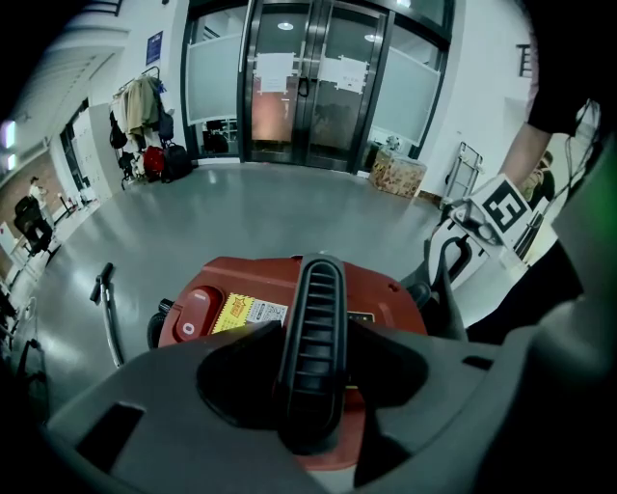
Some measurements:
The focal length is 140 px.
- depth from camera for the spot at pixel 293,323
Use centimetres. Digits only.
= 8
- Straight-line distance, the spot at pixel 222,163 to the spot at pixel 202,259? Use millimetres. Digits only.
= 1937
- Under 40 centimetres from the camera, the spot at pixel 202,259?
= Nope.
